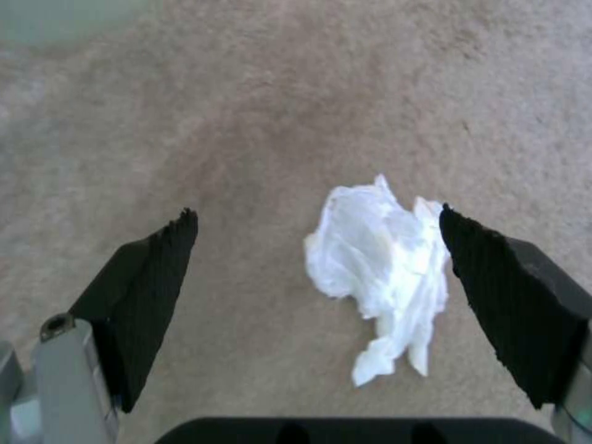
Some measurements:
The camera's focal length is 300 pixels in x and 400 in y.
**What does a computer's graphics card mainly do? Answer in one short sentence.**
It processes and renders the images shown on the screen.

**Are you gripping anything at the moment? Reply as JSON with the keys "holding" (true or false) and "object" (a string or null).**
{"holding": false, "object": null}

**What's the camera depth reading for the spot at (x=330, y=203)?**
approx. 21.7 cm

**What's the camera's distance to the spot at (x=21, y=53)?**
approx. 27.2 cm

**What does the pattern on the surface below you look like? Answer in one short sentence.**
It is mottled and speckled in brownish and greyish tones.

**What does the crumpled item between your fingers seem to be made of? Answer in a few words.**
Thin plastic or tissue paper

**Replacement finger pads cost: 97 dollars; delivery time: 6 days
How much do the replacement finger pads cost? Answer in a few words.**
97 dollars

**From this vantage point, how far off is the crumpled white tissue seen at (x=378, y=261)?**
approx. 19.9 cm

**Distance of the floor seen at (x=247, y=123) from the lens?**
approx. 24.6 cm

